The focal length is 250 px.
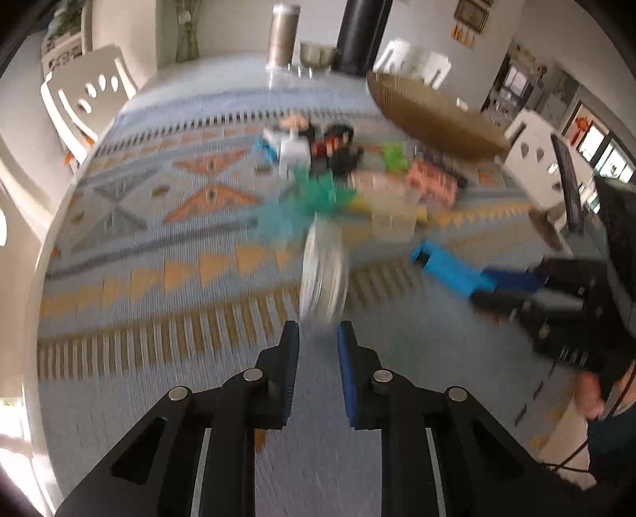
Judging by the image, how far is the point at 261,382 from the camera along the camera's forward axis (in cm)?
7.2

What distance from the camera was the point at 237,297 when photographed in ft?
0.460

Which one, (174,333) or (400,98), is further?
(400,98)

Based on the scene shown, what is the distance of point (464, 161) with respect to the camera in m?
0.327

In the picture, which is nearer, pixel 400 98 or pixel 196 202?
pixel 196 202

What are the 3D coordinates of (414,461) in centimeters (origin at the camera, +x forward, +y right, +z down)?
(4.0, 2.3, 4.8)

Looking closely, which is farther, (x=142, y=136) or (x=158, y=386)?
(x=142, y=136)

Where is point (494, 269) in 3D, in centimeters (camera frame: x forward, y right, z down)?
(16.5, 14.5, 0.8)

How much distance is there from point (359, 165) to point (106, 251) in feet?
0.819

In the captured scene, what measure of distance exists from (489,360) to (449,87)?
5.196ft

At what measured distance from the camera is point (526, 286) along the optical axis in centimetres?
13.9

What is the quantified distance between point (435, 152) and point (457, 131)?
0.083 m

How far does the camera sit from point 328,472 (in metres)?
0.090

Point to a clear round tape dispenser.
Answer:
(322,273)

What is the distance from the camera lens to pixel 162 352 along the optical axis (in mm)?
111

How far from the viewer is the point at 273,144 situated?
0.210 meters

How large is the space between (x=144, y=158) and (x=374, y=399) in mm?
295

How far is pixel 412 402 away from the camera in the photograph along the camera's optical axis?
0.199 feet
